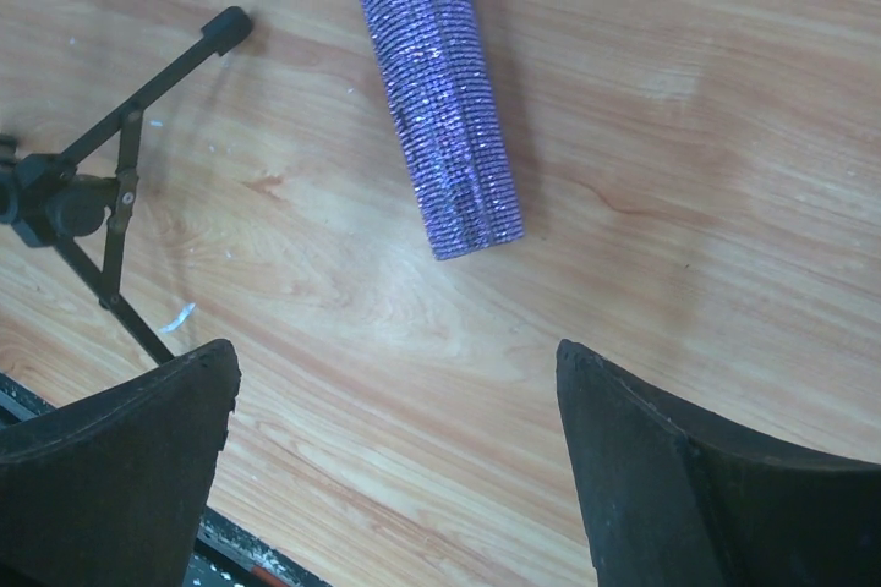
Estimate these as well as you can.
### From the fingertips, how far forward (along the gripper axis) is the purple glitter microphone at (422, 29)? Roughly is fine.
10 centimetres

